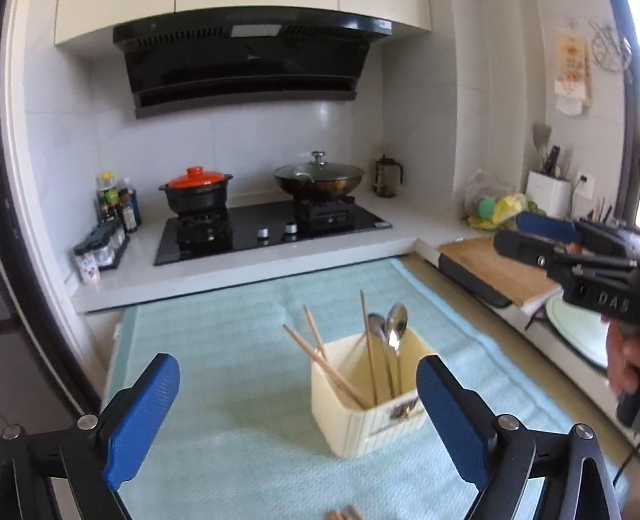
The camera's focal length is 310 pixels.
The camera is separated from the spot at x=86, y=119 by 79cm.
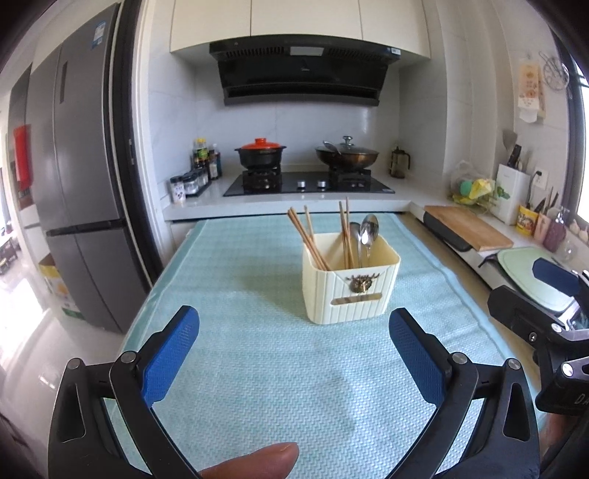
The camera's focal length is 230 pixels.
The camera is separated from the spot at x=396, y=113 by 117cm.
